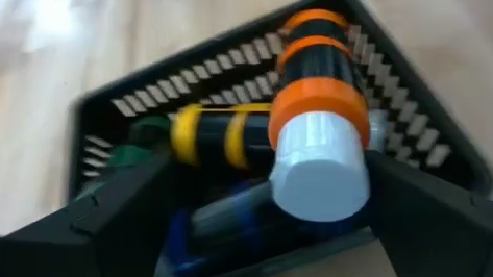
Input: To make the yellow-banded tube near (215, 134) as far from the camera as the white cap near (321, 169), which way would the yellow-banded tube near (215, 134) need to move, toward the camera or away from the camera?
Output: toward the camera
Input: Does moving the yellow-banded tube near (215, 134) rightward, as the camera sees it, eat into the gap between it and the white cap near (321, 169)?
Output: yes
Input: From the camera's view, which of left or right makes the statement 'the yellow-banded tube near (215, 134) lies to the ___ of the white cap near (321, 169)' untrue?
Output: right
